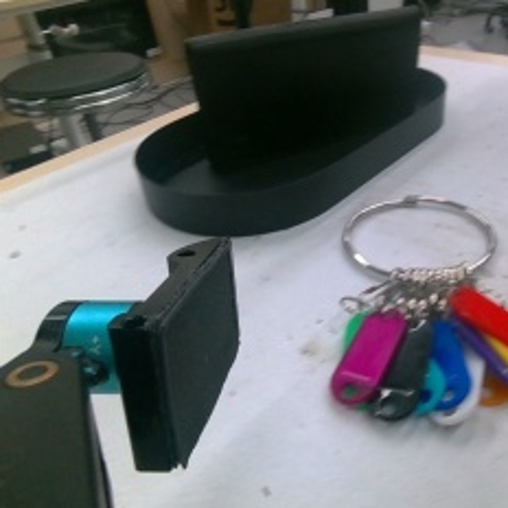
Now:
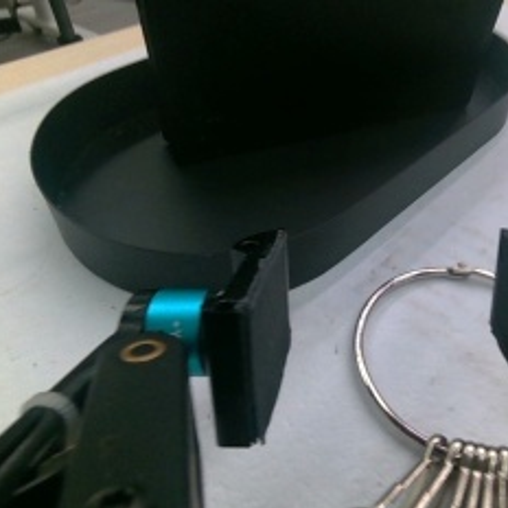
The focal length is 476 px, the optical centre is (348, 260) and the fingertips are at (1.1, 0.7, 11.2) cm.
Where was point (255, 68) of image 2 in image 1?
[264, 104]
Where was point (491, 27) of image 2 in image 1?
[414, 64]
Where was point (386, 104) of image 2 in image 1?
[351, 121]
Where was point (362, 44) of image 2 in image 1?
[327, 82]
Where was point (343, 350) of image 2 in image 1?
[337, 246]
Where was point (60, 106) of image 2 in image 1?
[148, 140]
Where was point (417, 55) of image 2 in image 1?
[365, 85]
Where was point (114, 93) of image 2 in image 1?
[179, 133]
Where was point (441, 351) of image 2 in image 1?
[400, 239]
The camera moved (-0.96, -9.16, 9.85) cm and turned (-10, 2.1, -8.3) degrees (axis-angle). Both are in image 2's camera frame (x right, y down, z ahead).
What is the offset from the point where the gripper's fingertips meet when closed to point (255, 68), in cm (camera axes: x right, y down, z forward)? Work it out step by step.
Match in image 1: (264, 104)
Lens distortion: small
With the camera's turn undone = (264, 104) rotated by (10, -2.1, 8.3) degrees = (270, -9)
Parallax in y = -9 - 68 = -77 px
Pixels from centre = -9 - 260 = -269 px
Depth = (focal length * move down - pixels from centre * move ahead) / parallax = (476 * (-9.16) - (-269) * 9.85) / (-77) = (-4360.16 - (-2649.65)) / (-77) = -1710.51 / (-77) = 22.2 cm
Right of the camera = (x - centre x) * depth / focal length = (255 - 348) * 22.2 / 476 = -4.3 cm
Down from the camera = (y - centre y) * depth / focal length = (68 - 260) * 22.2 / 476 = -9.0 cm
Offset = (right, down, depth) - fingertips = (-4.3, -9.0, 22.2) - (1.1, 0.7, 11.2) = (-5.4, -9.7, 11.0) cm
Between the fingers? no
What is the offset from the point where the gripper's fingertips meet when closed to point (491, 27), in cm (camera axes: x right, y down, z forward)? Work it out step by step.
Match in image 1: (414, 64)
Lens distortion: small
With the camera's turn undone = (414, 64) rotated by (10, -2.1, 8.3) degrees = (438, -28)
Parallax in y = -28 - 27 = -55 px
Pixels from centre = -28 - 260 = -288 px
Depth = (focal length * move down - pixels from centre * move ahead) / parallax = (476 * (-9.16) - (-288) * 9.85) / (-55) = (-4360.16 - (-2836.8)) / (-55) = -1523.36 / (-55) = 27.7 cm
Right of the camera ≈ 8.4 cm
Down from the camera ≈ -13.7 cm
Offset = (right, down, depth) - fingertips = (8.4, -13.7, 27.7) - (1.1, 0.7, 11.2) = (7.3, -14.4, 16.5) cm
Between the fingers? no
